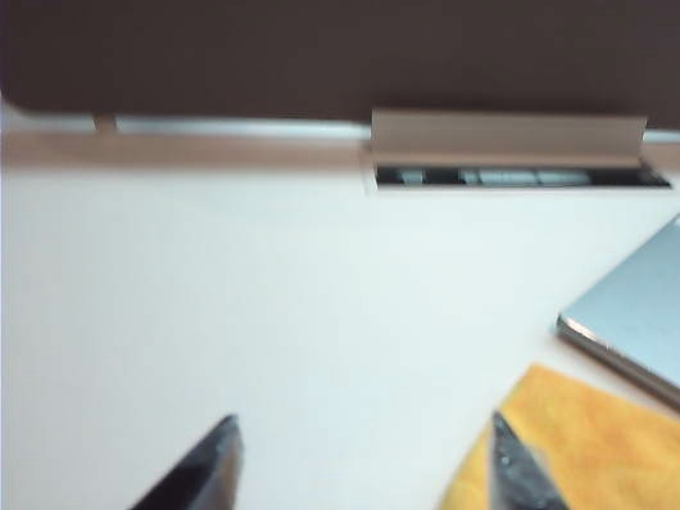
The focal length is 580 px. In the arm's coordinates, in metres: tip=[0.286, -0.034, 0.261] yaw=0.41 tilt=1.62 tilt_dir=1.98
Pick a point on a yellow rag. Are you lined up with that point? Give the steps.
Yellow rag: at (616, 447)
Where the gripper would land if lowered straight down: below the picture
Error right in the picture ≈ 0.144 m
Error up in the picture ≈ 0.191 m
Picture right, in the arm's axes = (cos(yaw), sin(yaw)) = (cos(0.41), sin(0.41)) = (0.917, 0.399)
Picture up, in the arm's axes = (-sin(yaw), cos(yaw)) = (-0.399, 0.917)
Move = error right × picture right + error up × picture up = 0.144 × (0.917, 0.399) + 0.191 × (-0.399, 0.917) = (0.056, 0.233) m
Goal = tip + move = (0.286, -0.034) + (0.056, 0.233) = (0.342, 0.199) m
Length of the move = √(0.056² + 0.233²) = 0.240 m
Lined up (within 0.02 m)? 0.240 ≥ 0.02, so no
